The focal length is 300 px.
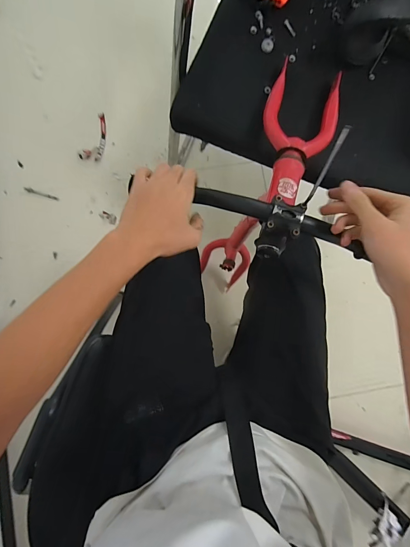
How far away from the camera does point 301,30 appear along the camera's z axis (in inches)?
21.79

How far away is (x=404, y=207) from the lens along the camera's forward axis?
0.312 meters

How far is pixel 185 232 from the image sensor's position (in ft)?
1.161

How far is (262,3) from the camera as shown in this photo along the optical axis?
1.766ft

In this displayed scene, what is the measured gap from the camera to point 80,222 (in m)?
0.962

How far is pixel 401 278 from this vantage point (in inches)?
11.99

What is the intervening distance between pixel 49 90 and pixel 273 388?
3.672 feet

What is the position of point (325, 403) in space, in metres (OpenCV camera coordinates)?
(0.190, 0.205, 0.492)

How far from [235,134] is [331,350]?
813 millimetres

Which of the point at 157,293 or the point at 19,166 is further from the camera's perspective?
the point at 19,166

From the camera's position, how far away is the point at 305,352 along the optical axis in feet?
1.628

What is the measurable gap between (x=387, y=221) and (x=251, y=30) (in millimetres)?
469

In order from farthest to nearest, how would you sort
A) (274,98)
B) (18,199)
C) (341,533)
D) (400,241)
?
1. (18,199)
2. (274,98)
3. (341,533)
4. (400,241)

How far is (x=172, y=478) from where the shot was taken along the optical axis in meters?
0.374

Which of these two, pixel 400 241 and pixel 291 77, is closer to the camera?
pixel 400 241

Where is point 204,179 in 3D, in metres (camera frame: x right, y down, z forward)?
(-0.002, -0.317, 0.996)

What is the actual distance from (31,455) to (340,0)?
1003 mm

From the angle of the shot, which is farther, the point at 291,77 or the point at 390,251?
the point at 291,77

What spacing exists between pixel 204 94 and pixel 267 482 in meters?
0.598

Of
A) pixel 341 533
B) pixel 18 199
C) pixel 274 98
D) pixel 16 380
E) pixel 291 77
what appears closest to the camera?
pixel 16 380

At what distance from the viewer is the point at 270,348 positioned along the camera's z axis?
0.473 meters

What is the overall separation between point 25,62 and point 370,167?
1.108 m

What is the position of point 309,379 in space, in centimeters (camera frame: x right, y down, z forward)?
(16.4, 16.6, 48.6)
